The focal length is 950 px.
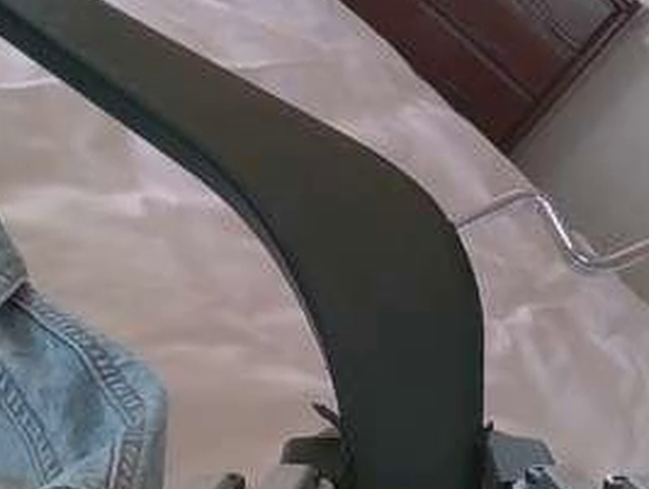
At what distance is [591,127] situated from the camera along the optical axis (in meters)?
3.323

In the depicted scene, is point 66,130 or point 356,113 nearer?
point 66,130

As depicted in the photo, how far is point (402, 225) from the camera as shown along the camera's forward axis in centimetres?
20.7

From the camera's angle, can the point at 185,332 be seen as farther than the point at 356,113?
No

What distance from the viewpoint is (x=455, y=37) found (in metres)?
2.923

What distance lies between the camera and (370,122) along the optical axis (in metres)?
1.157

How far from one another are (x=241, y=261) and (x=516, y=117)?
7.656ft

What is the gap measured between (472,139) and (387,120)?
229 millimetres

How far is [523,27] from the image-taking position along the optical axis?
2847 mm

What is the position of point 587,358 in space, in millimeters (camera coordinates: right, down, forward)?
(298, 129, 1069)

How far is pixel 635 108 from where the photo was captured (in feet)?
10.672

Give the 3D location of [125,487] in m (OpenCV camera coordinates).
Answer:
(-0.069, 0.084, 0.332)

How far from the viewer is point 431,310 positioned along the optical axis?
7.91 inches

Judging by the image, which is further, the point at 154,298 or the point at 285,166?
the point at 154,298

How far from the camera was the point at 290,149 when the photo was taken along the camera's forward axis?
216 millimetres

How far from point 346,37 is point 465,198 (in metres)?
0.313

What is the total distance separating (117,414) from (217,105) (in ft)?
0.730

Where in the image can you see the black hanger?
(234, 137)
